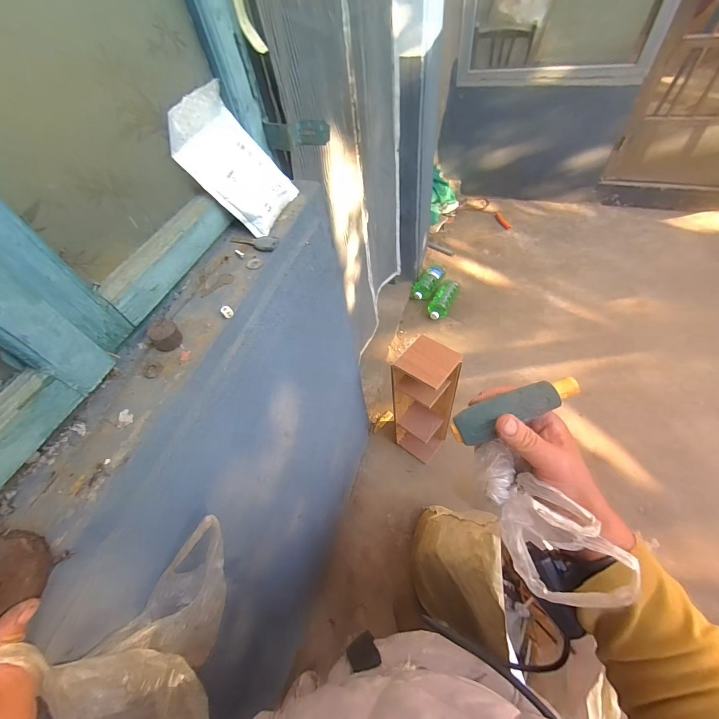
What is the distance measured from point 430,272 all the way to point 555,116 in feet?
4.372

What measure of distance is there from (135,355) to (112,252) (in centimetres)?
12.4

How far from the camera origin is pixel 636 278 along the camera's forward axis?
1.858 metres

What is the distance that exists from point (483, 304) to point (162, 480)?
1792 millimetres

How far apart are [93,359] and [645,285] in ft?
7.791

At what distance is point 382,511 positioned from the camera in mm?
1269

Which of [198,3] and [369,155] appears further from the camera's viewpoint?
[369,155]

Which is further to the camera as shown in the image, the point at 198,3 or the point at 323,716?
the point at 198,3

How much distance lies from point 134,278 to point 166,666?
42.0 cm

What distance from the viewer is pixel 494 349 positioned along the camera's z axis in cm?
164.9

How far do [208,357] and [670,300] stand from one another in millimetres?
2197

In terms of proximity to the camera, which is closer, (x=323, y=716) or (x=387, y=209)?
(x=323, y=716)

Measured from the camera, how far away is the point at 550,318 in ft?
5.743

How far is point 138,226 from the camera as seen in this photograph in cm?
41.4

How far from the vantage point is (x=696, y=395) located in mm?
1363

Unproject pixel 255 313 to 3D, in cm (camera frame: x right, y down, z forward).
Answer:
(-14.9, -6.7, 48.1)

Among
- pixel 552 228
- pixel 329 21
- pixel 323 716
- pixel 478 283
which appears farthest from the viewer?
pixel 552 228

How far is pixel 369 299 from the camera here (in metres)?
1.424

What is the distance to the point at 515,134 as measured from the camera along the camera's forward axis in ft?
7.256

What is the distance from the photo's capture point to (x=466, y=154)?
2.347 metres

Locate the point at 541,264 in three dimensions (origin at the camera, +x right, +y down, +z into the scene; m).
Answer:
(1.095, -0.569, 2.008)

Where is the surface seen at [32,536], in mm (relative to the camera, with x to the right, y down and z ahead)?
(-274, 148, 279)

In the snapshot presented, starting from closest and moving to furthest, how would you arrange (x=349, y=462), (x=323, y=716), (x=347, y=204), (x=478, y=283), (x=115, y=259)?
1. (x=323, y=716)
2. (x=115, y=259)
3. (x=347, y=204)
4. (x=349, y=462)
5. (x=478, y=283)
